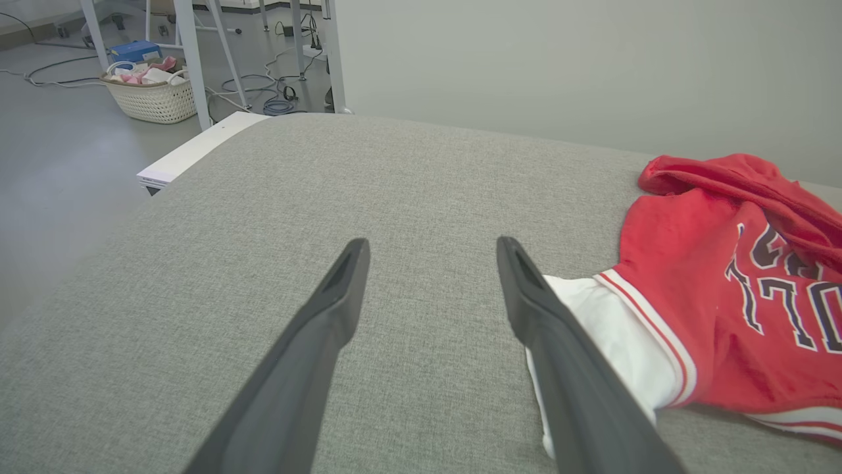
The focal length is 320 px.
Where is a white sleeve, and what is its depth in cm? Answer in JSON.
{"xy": [635, 356], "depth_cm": 16.6}
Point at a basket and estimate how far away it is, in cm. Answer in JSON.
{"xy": [153, 103], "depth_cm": 106.5}
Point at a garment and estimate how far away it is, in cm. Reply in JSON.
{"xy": [723, 278], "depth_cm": 21.2}
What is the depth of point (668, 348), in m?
0.17
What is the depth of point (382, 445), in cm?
16.7
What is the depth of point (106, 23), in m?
1.97
